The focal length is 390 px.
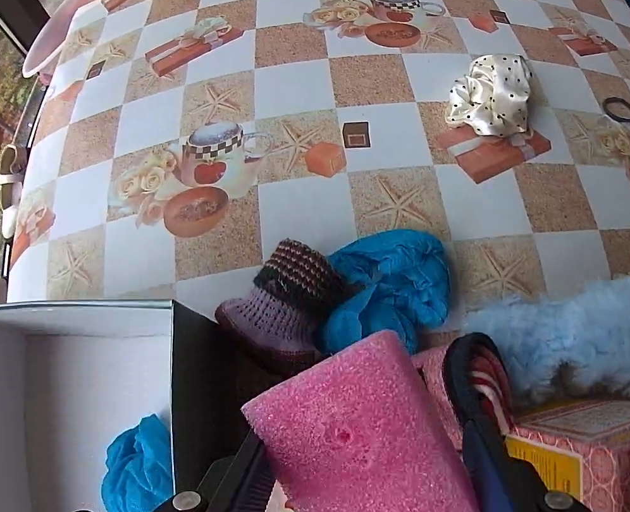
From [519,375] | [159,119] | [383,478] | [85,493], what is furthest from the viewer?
[159,119]

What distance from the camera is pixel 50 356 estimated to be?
0.255 metres

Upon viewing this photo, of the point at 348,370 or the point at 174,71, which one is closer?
the point at 348,370

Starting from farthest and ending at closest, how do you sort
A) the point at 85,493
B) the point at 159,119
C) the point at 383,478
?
1. the point at 159,119
2. the point at 85,493
3. the point at 383,478

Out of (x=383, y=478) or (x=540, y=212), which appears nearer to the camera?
(x=383, y=478)

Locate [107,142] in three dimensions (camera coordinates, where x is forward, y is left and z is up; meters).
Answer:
(0.314, 0.193, 0.112)

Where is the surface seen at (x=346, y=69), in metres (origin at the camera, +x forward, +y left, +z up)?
(0.315, -0.022, 0.165)

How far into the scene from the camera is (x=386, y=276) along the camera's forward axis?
8.94 inches

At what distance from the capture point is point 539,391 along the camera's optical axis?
19.0 cm

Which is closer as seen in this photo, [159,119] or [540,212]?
[540,212]

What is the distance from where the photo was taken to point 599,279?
0.793 feet

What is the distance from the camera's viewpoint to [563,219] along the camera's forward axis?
0.259 m

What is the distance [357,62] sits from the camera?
318 millimetres

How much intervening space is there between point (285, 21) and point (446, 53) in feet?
0.522

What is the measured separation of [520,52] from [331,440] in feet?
1.306

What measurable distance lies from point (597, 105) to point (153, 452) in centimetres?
46.7

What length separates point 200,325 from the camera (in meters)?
0.186

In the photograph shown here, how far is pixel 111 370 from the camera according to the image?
247 millimetres

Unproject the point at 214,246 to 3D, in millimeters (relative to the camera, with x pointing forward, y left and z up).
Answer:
(272, 71, 8)

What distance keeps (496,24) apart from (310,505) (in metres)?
0.444

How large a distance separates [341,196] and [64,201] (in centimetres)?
24.9

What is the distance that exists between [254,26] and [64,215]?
0.820ft

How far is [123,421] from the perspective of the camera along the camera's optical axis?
0.770 feet
